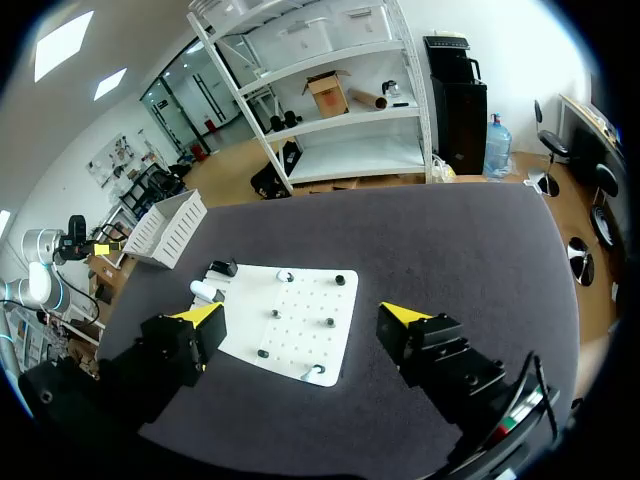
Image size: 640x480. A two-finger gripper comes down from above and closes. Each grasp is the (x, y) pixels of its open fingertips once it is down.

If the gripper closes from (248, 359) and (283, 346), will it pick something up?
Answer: Yes

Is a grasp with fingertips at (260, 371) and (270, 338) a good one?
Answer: Yes

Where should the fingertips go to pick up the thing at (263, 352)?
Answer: [[261, 365], [269, 344]]

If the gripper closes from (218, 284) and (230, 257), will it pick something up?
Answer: Yes

